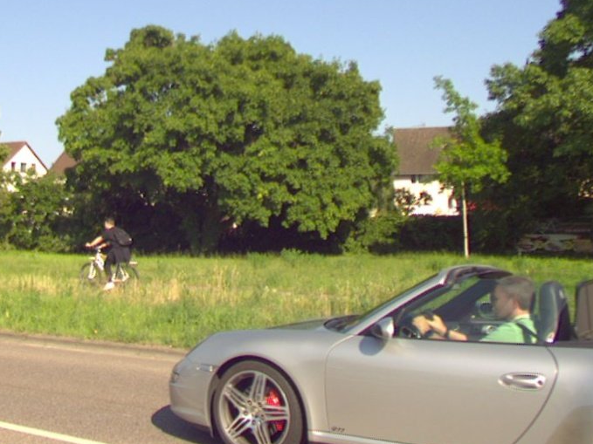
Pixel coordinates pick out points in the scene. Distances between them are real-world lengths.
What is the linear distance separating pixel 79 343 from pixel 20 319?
1.58 m

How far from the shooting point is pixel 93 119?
38.7 meters

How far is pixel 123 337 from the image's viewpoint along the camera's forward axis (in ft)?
35.8

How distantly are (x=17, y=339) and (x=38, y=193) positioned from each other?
3982 cm

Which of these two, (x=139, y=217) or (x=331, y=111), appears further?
(x=139, y=217)

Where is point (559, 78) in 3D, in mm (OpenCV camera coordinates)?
(10597, -5830, 39164)

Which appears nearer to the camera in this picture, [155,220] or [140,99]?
[140,99]

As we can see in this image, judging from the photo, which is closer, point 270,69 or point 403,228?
point 270,69

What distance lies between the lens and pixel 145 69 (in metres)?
37.0

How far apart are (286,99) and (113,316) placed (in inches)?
1053

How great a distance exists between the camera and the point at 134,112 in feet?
119

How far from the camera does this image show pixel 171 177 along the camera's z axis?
35.1 metres

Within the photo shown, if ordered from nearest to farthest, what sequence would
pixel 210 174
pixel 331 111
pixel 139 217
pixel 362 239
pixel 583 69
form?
1. pixel 583 69
2. pixel 331 111
3. pixel 210 174
4. pixel 362 239
5. pixel 139 217

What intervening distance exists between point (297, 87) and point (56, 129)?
1119 centimetres

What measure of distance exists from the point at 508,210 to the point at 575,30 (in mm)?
11042

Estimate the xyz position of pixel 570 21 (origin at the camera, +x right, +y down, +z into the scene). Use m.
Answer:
(10.03, -7.40, 35.66)

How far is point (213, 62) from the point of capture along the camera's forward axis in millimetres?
35846

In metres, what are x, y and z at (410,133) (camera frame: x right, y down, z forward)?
(9.95, -7.88, 82.73)

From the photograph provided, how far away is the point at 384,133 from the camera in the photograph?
132 feet

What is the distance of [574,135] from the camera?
40356 mm

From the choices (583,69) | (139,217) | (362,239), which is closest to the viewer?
(583,69)

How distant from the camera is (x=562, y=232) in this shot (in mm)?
45931

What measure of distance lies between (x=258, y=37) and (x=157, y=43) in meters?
5.61
